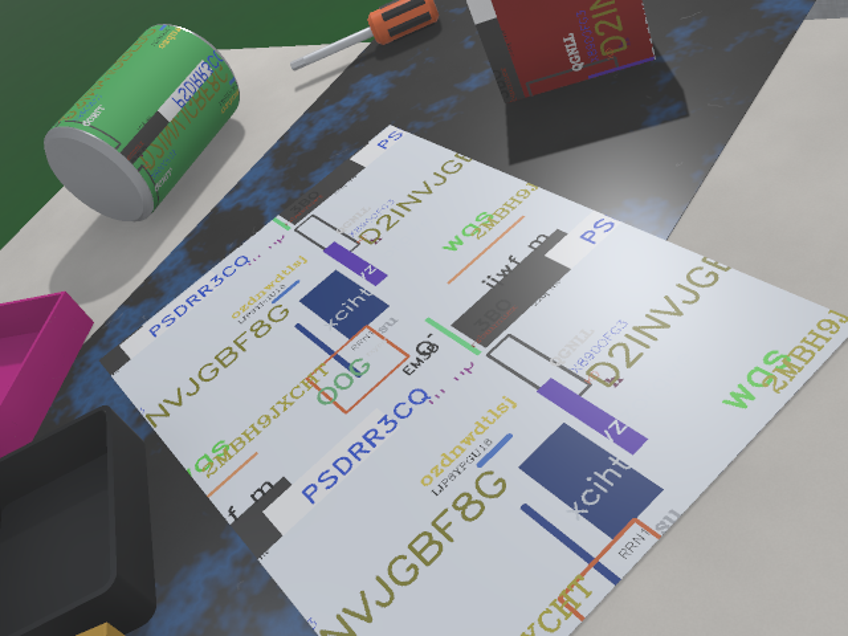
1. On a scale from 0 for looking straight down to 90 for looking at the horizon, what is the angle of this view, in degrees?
49
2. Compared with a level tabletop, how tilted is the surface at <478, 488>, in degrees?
0
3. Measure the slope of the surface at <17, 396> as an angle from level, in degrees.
90
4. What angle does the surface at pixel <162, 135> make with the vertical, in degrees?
9
